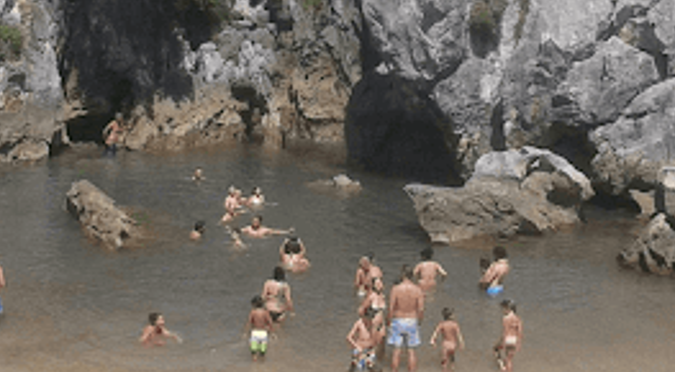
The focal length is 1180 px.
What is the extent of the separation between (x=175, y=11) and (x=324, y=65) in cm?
523

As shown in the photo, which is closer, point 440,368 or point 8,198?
point 440,368

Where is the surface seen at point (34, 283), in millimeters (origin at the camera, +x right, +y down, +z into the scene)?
(-5170, 1663, 20061)

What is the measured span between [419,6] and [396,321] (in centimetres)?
1607

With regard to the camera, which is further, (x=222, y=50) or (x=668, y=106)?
(x=222, y=50)

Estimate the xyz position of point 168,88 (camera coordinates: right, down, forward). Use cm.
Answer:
(-540, -311, 3748)

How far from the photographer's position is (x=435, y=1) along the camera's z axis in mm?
30771

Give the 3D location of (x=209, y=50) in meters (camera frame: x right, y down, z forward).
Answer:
(-4.19, -4.44, 38.41)

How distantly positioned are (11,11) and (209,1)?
7391 millimetres

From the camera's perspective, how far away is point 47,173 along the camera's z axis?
31305mm

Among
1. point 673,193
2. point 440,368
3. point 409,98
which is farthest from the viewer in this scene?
point 409,98

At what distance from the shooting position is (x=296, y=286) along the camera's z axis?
20.7 metres

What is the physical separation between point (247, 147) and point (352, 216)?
11909mm

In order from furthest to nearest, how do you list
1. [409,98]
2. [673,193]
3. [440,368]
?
[409,98], [673,193], [440,368]

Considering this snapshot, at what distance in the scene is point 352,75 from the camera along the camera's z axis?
38.1 meters

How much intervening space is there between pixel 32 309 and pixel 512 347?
7.53 m

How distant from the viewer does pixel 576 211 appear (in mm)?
26742

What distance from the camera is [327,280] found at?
21.1m

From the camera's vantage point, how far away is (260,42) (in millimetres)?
39522

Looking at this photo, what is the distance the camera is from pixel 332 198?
29.4 m

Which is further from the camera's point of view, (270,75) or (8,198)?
(270,75)

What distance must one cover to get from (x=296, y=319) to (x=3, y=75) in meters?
16.9

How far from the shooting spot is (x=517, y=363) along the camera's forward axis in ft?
56.2
